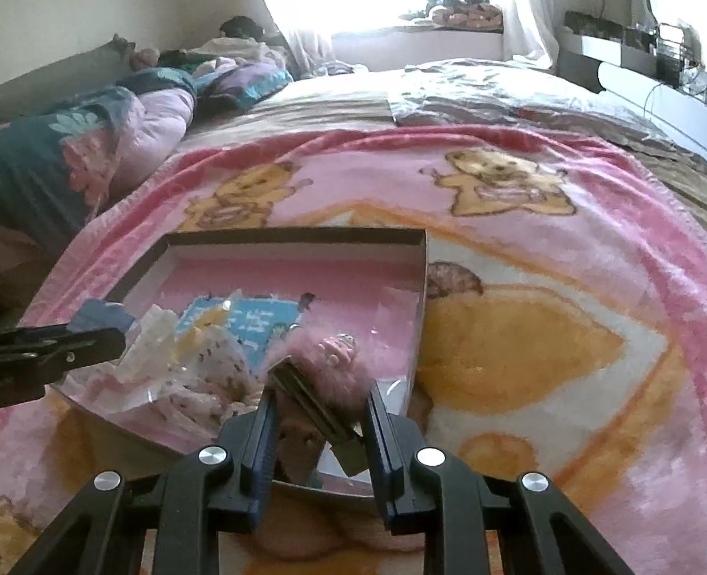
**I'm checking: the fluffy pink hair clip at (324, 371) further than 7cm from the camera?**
Yes

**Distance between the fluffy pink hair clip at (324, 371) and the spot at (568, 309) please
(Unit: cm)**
23.9

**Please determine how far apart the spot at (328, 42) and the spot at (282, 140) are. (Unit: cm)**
216.3

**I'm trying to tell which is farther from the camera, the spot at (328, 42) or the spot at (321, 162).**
spot at (328, 42)

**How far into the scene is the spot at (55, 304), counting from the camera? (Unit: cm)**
37.7

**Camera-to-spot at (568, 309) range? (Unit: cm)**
25.3

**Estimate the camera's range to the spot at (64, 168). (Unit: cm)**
41.2

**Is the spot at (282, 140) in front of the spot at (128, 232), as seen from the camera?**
No

